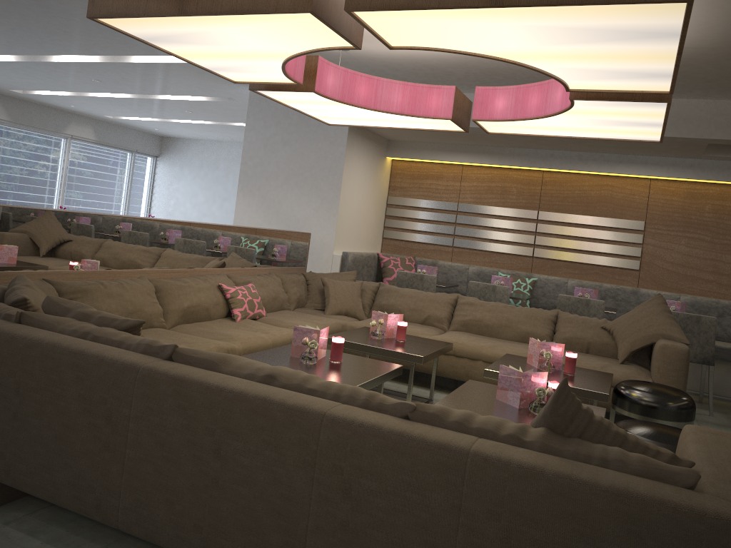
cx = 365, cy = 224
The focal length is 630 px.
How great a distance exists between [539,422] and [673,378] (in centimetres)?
275

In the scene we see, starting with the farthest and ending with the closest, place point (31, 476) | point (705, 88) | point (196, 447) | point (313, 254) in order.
point (313, 254) > point (705, 88) > point (31, 476) > point (196, 447)

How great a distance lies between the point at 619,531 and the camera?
4.38 ft

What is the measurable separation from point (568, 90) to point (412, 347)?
1790 millimetres

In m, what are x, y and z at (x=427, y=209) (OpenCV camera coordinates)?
(0.73, -0.17, 7.39)

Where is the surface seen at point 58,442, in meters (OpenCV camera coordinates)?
(-0.96, 0.68, 1.97)

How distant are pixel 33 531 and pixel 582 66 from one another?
8.80 feet

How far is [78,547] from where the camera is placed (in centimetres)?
199

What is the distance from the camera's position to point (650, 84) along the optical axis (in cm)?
282

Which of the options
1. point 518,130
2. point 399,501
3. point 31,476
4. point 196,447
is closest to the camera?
point 399,501

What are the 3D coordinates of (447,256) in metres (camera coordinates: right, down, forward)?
(0.95, 0.37, 7.26)

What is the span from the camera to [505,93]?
4.01 meters

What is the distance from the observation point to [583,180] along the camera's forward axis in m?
6.72

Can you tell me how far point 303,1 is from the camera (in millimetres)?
2383

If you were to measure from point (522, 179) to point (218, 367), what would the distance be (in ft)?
18.3

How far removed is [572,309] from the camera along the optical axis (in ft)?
17.4

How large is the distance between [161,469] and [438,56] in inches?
151

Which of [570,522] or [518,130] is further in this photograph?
[518,130]

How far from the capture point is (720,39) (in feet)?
12.5

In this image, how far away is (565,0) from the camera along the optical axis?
200cm

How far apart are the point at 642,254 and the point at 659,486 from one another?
5528 mm

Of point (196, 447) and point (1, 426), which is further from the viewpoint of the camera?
point (1, 426)

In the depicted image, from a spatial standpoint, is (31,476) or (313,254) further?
(313,254)
